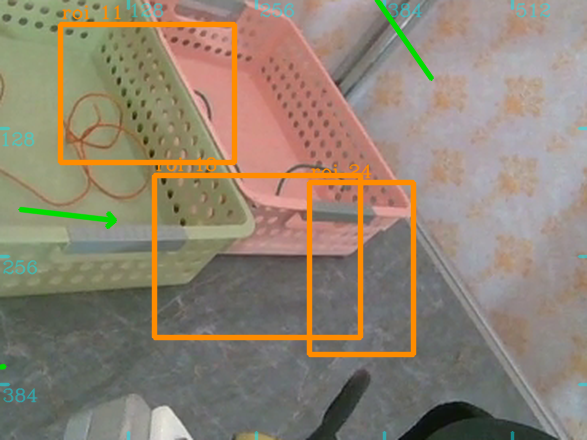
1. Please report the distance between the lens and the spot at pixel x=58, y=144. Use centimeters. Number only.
48.4
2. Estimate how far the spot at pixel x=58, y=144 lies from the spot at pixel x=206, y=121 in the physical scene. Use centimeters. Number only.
12.2
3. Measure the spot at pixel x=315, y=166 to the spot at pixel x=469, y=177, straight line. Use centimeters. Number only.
25.6
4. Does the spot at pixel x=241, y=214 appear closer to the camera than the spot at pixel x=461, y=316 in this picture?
Yep
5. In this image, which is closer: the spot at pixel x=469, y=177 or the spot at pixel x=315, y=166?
spot at pixel x=315, y=166
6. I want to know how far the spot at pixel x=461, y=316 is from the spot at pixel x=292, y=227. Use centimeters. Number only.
27.0
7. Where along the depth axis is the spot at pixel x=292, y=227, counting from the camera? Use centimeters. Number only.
51.4
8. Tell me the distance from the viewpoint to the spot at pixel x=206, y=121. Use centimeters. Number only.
47.7
